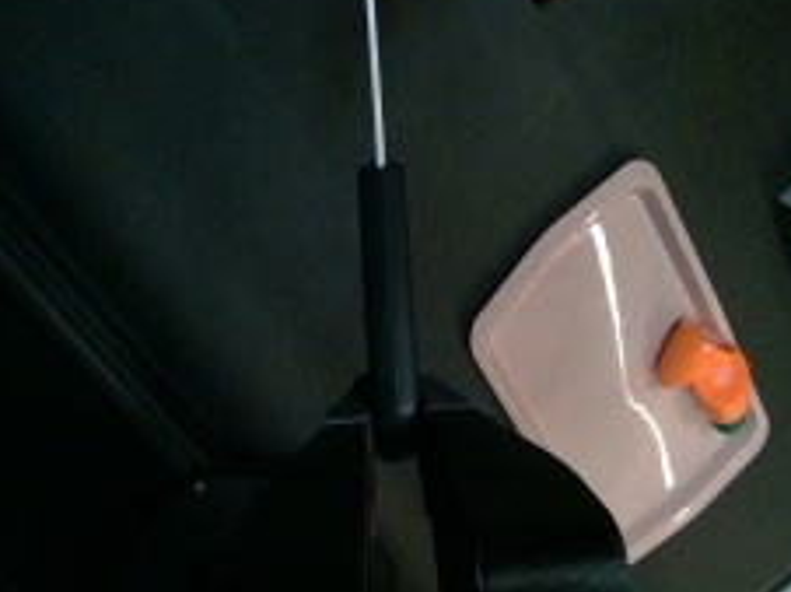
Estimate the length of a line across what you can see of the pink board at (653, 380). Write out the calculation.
True size ≈ 20.2 cm
Edge pixels: (540, 243), (732, 475)
Apparent size = √((732 - 540)² + (475 - 243)²) = 301 px
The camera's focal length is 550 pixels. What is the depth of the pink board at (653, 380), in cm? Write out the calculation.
Depth = focal length · true size / apparent size = 550 · 20.2 / 301 = 36.9 cm
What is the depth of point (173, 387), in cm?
36.5
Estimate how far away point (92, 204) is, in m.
0.328
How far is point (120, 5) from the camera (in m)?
0.297
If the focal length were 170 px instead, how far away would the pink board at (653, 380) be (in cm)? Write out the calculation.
Depth = focal length · true size / apparent size = 170 · 20.2 / 301 = 11.4 cm
